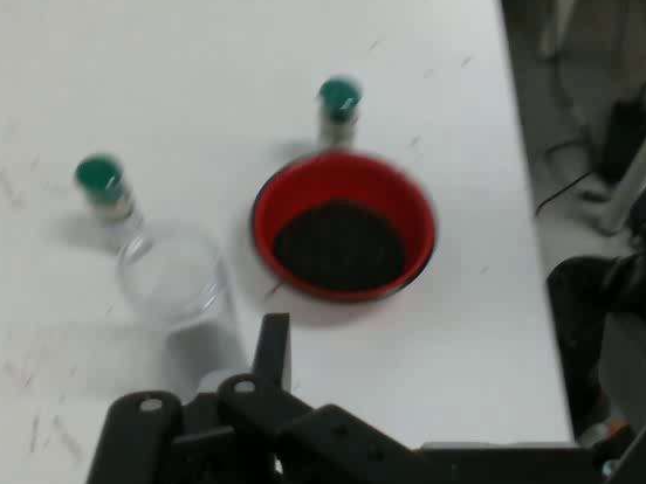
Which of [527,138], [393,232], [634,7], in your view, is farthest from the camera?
[634,7]

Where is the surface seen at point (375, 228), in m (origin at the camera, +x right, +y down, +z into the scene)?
(0.046, -0.012, 0.619)

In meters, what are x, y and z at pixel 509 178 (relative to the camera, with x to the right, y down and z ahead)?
(0.179, -0.061, 0.680)

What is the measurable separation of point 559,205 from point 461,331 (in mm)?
844

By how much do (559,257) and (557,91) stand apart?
41.3cm

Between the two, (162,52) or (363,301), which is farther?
(162,52)

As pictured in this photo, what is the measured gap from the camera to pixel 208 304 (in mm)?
429

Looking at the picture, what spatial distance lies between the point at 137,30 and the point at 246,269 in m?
0.327

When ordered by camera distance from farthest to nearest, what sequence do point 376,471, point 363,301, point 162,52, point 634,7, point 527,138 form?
point 634,7
point 527,138
point 162,52
point 363,301
point 376,471

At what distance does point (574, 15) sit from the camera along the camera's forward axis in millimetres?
1622

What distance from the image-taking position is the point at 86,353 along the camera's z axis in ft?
1.911

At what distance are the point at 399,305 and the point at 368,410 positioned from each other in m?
0.098

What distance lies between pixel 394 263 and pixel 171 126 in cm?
27.5

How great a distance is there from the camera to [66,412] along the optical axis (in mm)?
557

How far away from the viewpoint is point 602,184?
54.46 inches

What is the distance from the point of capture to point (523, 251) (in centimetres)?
63.5

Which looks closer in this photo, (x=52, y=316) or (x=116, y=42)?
(x=52, y=316)

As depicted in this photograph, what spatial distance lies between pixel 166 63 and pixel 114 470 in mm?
696

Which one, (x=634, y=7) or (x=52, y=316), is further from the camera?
(x=634, y=7)

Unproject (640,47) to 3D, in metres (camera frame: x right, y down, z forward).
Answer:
(0.698, -0.429, 1.571)

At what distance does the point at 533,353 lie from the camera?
1.919 ft

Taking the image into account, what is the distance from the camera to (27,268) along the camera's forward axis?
0.625 metres

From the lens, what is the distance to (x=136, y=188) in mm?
670
